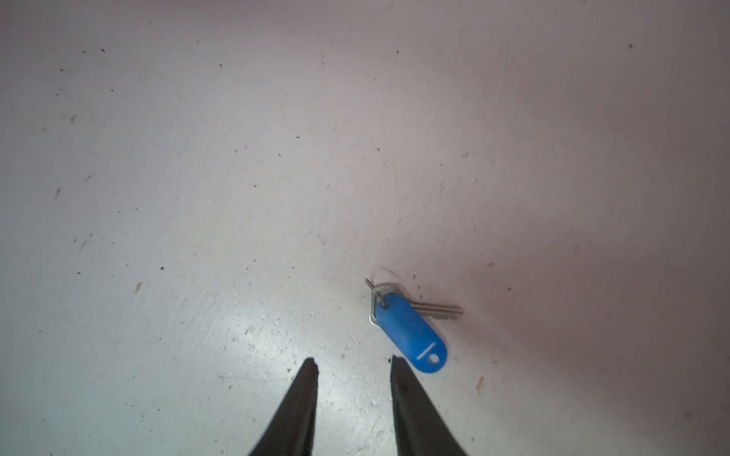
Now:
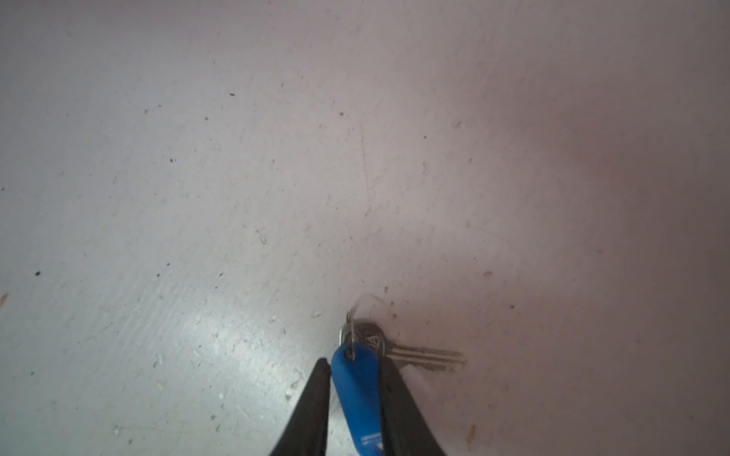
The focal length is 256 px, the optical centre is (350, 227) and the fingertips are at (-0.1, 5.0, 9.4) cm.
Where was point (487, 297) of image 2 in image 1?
[490, 282]
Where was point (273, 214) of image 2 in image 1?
[329, 223]
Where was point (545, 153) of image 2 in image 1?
[533, 175]
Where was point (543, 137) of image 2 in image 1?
[532, 163]
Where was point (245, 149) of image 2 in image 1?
[308, 176]
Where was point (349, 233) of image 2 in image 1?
[386, 236]
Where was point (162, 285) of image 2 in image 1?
[250, 275]
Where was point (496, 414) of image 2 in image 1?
[499, 369]
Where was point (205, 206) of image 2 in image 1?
[280, 218]
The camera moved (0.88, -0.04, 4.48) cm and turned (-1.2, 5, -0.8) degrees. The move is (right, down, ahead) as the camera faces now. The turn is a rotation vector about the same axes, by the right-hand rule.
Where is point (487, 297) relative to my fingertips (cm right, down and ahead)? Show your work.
Match in image 1: (490, 282)
Lens distortion: small
Corrected for the turn = (490, 282) rotated by (1.2, -5, 0.8) degrees = (461, 276)
Disparity in x = 461 - 487 = -26 px
Pixels from centre = 461 - 350 = 111 px
Depth = (focal length * move right - pixels from centre * move ahead) / disparity = (256 * 0.88 - 111 * 4.48) / (-26) = (225.28 - 497.28) / (-26) = -272 / (-26) = 10.5 cm
Right of the camera: about 5.7 cm
Down from the camera: about 2.7 cm
Offset = (right, down, depth) - fingertips = (5.7, 2.7, 10.5) - (-0.1, 5.0, 9.4) = (5.8, -2.3, 1.1) cm
Is that point where the fingertips would close? no
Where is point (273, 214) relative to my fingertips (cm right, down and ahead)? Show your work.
Match in image 1: (329, 223)
Lens distortion: small
Corrected for the turn = (329, 223) rotated by (1.2, -5, 0.8) degrees = (306, 217)
Disparity in x = 306 - 273 = 33 px
Pixels from centre = 306 - 350 = -44 px
Depth = (focal length * move right - pixels from centre * move ahead) / disparity = (256 * 0.88 - (-44) * 4.48) / 33 = (225.28 - (-197.12)) / 33 = 422.4 / 33 = 12.8 cm
Right of the camera = (x - centre x) * depth / focal length = (273 - 350) * 12.8 / 256 = -3.9 cm
Down from the camera = (y - centre y) * depth / focal length = (214 - 227) * 12.8 / 256 = -0.7 cm
Offset = (right, down, depth) - fingertips = (-3.9, -0.7, 12.8) - (-0.1, 5.0, 9.4) = (-3.8, -5.7, 3.4) cm
Is that point where the fingertips would close? no
